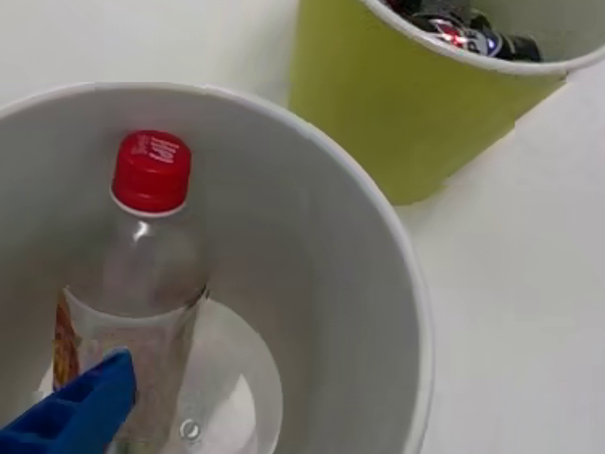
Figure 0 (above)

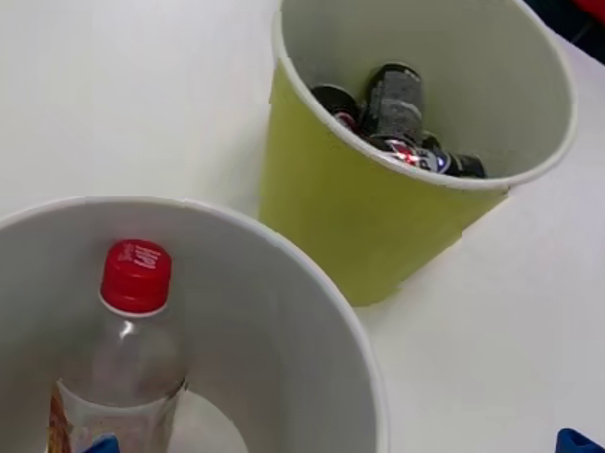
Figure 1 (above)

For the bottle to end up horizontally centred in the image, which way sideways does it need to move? Right.
